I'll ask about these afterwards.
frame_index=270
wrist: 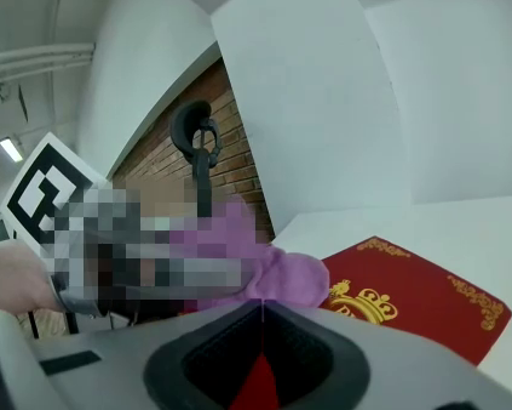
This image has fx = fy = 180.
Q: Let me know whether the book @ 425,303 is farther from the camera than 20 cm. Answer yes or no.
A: no
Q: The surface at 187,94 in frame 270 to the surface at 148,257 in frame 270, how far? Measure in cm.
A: approximately 103.6 cm
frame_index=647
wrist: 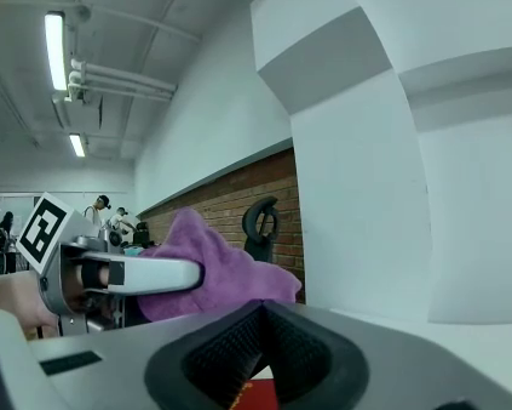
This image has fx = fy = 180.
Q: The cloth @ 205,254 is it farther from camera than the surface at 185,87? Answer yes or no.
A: no
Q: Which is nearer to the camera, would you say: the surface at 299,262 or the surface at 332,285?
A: the surface at 332,285
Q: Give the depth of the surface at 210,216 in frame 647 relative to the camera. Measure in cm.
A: approximately 153.6 cm
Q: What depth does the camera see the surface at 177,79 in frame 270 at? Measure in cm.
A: approximately 70.3 cm
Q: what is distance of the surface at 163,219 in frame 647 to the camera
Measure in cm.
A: approximately 262.7 cm
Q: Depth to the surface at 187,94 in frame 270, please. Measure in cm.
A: approximately 87.2 cm
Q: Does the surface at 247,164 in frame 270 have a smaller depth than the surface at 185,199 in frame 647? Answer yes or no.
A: yes
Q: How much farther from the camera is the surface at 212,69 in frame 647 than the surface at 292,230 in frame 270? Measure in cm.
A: 87.0 cm
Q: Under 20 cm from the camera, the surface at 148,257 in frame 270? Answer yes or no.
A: yes
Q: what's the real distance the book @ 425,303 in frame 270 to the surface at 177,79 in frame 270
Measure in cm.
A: approximately 100.9 cm
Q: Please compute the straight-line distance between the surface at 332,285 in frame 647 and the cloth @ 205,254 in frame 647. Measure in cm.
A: approximately 53.4 cm
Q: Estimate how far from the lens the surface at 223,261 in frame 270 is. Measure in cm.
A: approximately 13.3 cm
